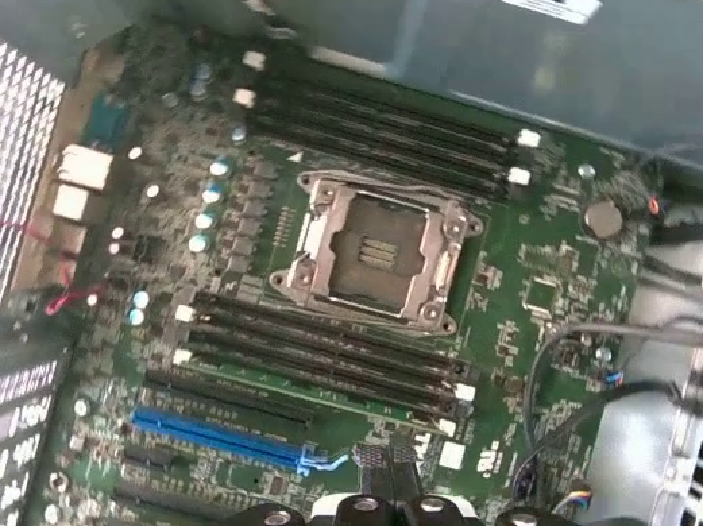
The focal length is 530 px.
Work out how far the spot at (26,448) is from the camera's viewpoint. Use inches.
The camera is 10.5 inches from the spot at (26,448).
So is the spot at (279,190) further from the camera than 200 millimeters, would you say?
yes
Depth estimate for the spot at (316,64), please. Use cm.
29.3 centimeters, roughly.
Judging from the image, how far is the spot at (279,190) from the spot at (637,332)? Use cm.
Best guess: 19.3 centimeters.
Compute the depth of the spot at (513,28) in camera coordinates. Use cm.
20.8 centimeters.
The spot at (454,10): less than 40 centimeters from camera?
yes
